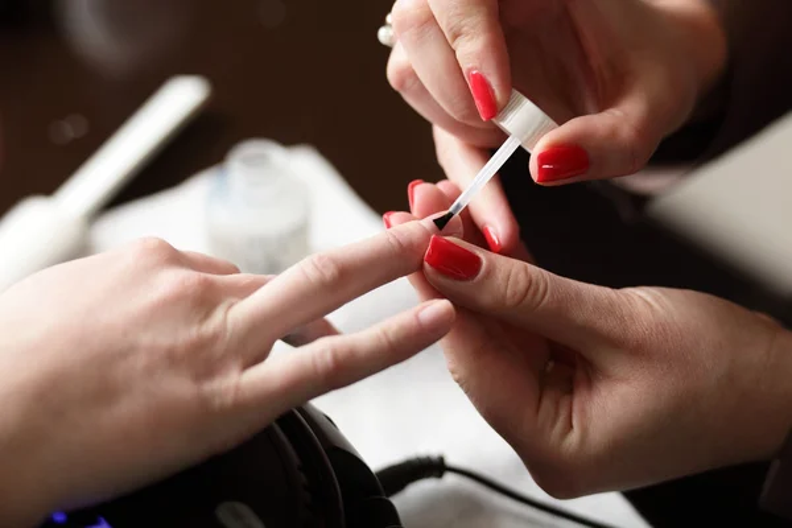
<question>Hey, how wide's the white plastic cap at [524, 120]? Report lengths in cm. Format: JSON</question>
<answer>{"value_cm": 1.6}</answer>
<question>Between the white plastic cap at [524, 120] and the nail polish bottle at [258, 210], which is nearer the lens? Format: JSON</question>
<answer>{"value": "white plastic cap"}</answer>
